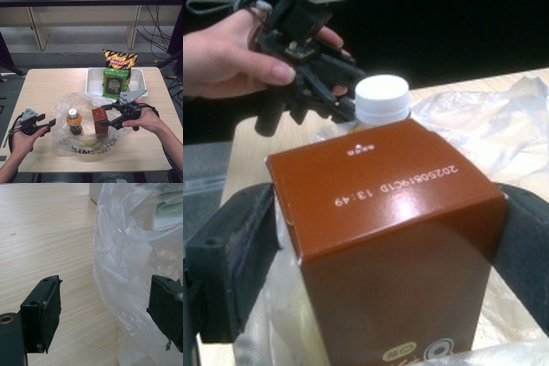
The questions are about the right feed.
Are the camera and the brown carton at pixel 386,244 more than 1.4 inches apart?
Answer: yep
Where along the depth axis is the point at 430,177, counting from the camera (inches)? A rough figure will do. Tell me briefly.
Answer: The depth of the point at 430,177 is 3 inches.
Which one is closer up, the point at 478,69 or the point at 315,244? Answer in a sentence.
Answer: Of the point at 478,69 and the point at 315,244, the shallower in depth is the point at 315,244.
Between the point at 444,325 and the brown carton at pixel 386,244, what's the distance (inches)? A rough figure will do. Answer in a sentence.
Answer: The point at 444,325 and the brown carton at pixel 386,244 sit about 2 inches from each other.
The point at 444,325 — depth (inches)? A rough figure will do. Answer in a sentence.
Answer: The range from the camera to the point at 444,325 is 4 inches.
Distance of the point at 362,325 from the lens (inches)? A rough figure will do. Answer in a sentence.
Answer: Measured from the camera, the point at 362,325 is 3 inches away.
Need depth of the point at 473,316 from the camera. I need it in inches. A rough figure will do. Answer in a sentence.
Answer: The picture puts the point at 473,316 at a depth of 5 inches.
